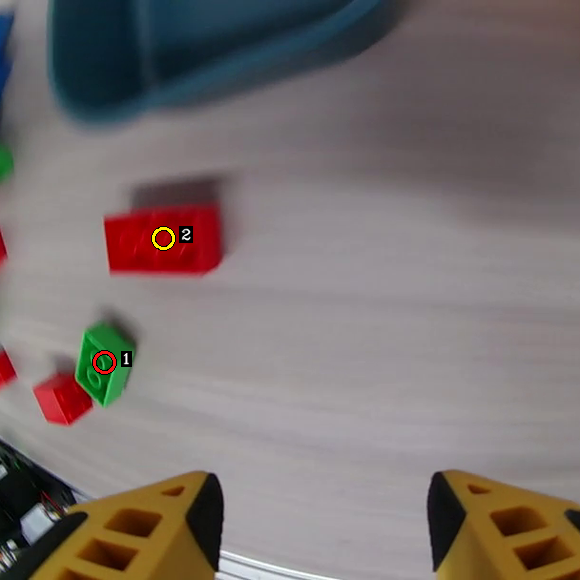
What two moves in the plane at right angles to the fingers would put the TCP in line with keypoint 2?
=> Left 0.083 metres; up 0.025 metres.
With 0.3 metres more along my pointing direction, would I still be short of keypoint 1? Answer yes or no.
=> No.
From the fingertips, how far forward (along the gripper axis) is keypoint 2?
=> 0.115 metres.
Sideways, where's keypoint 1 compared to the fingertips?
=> Left 0.144 metres.
